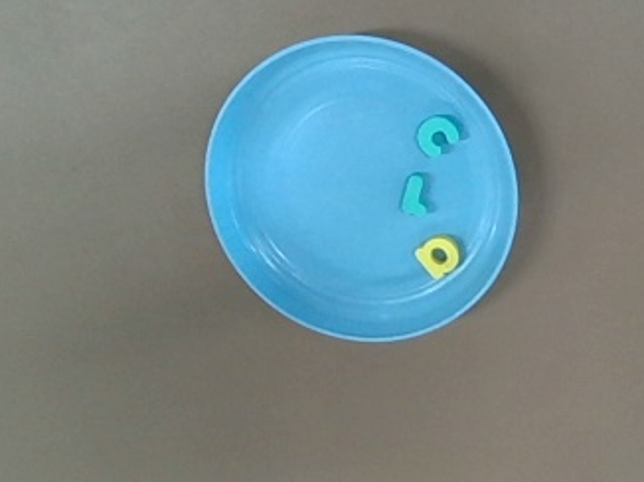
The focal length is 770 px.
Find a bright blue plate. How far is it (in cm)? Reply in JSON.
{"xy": [313, 153], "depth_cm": 48.3}
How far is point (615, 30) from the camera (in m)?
0.44
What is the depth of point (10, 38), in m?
0.50
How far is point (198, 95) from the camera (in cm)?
48.9
